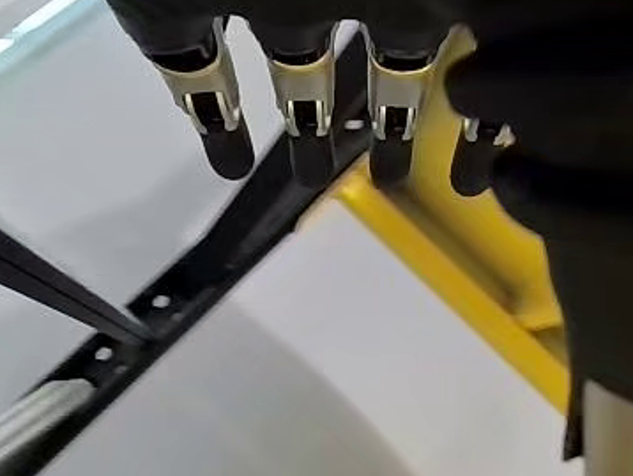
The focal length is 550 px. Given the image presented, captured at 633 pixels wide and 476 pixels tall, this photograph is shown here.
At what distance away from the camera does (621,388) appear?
0.076m

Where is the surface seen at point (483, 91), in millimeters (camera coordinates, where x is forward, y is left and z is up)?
(68, -20, 17)

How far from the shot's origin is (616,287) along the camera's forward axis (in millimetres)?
66

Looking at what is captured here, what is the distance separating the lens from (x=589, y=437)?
88 mm

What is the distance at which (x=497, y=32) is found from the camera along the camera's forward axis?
0.064 m

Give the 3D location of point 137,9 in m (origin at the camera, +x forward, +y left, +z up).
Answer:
(0.090, 0.027, 0.033)

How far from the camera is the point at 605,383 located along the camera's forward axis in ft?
0.254

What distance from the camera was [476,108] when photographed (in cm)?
7.1

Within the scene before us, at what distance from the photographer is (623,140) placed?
0.058 meters

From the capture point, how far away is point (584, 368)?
0.260 ft

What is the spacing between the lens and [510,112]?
2.61 inches
